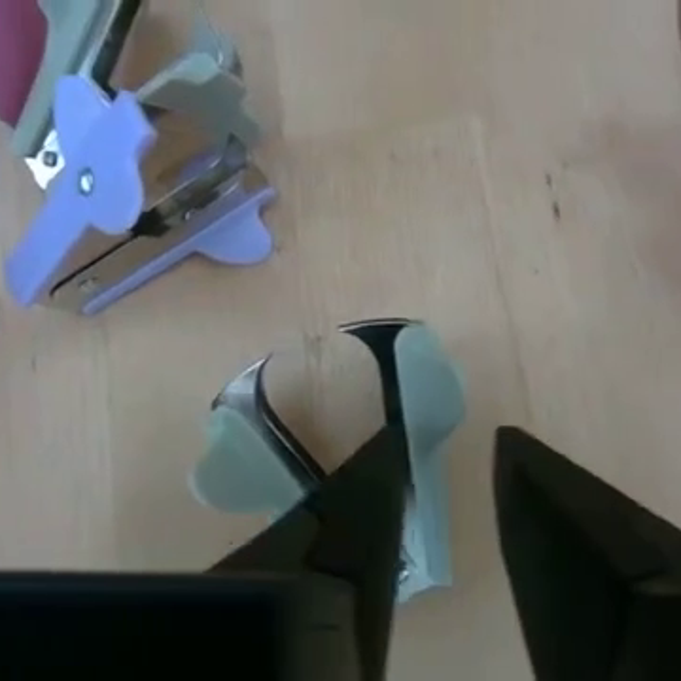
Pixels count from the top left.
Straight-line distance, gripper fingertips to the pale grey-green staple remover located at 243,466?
Approx. 4.9 centimeters.
